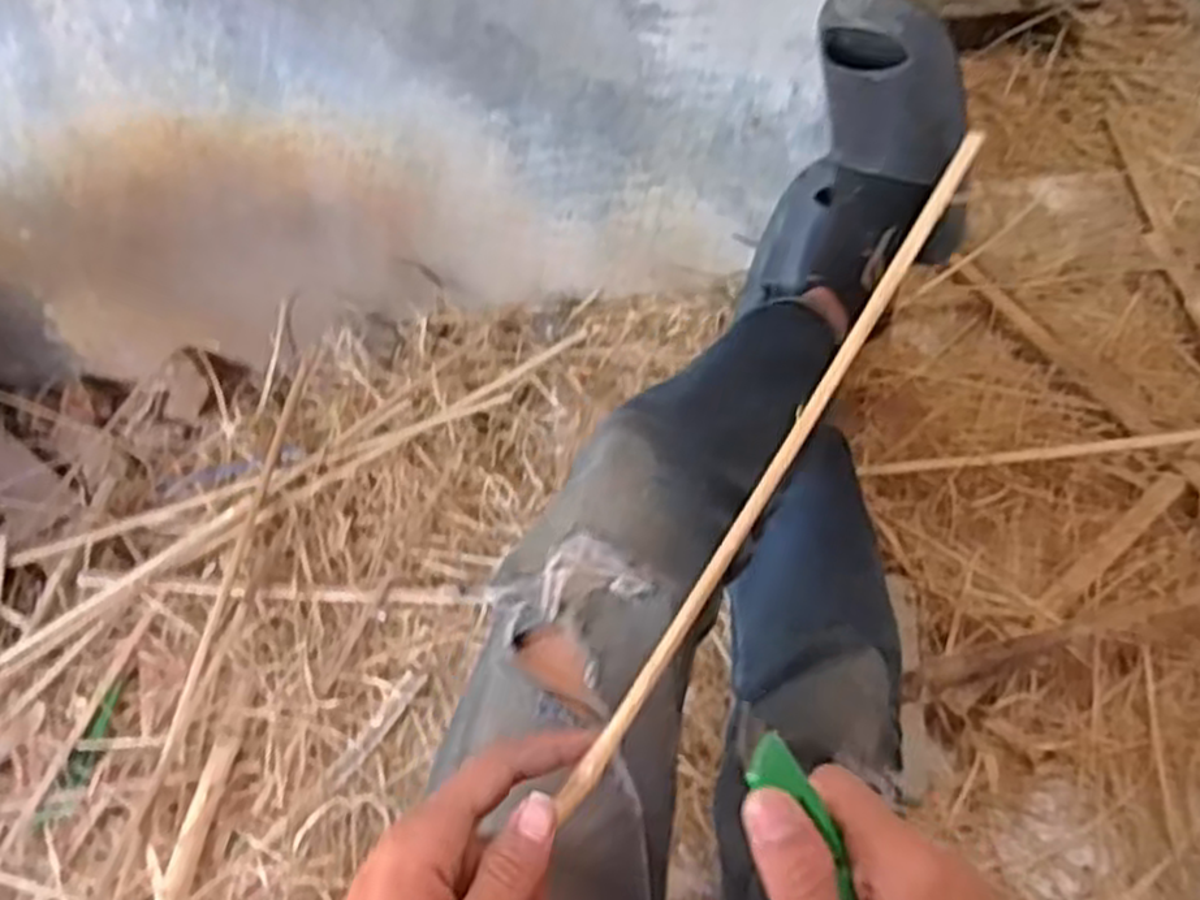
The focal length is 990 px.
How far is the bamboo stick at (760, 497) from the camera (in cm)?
40.0
